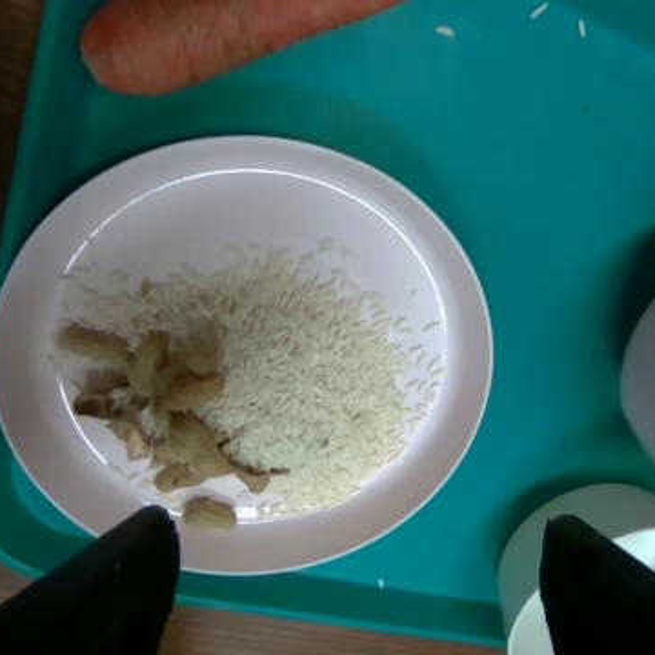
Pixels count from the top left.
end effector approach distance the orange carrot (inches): 4.6
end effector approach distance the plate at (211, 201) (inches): 5.4
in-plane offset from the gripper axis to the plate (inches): left: 2.1 and up: 0.8
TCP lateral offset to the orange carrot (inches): left: 2.2
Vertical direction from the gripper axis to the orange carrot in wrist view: up
